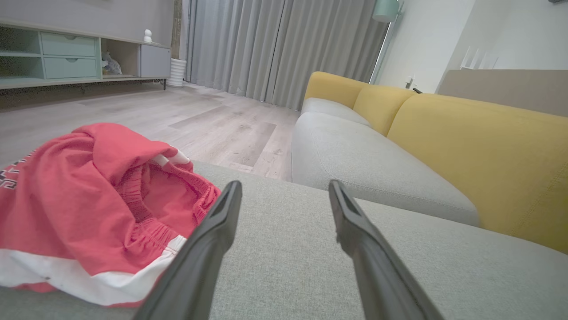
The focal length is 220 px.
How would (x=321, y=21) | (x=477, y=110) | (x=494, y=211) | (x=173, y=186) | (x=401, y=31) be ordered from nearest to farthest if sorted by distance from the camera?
(x=173, y=186) → (x=494, y=211) → (x=477, y=110) → (x=401, y=31) → (x=321, y=21)

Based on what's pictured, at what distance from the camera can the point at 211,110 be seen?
2.32 metres

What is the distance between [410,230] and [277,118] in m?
2.45

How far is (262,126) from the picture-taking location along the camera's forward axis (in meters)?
2.25

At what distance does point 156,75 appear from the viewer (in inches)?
93.97

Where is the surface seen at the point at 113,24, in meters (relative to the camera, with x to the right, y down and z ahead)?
(-1.682, -1.437, 2.054)

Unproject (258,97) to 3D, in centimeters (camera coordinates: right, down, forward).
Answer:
(-43.4, -121.0, 362.7)

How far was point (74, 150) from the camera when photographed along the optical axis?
0.21m

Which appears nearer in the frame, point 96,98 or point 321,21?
point 96,98

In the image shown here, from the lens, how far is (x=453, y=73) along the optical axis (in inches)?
60.43

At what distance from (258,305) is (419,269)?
8.62 inches

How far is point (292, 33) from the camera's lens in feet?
10.68

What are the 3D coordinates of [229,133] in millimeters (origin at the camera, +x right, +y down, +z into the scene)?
(-446, -294, 1771)

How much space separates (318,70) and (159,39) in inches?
89.20

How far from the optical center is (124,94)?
6.732 ft

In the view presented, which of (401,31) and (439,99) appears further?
(401,31)

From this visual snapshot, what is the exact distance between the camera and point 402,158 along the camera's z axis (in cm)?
91.2

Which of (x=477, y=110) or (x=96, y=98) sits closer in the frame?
(x=477, y=110)

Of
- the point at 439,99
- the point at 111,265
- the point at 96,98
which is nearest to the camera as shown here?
the point at 111,265

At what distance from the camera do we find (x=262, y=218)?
12.25 inches

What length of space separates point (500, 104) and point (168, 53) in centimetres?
300.8

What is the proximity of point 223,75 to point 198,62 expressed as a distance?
0.45 metres

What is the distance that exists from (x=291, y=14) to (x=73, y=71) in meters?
2.82
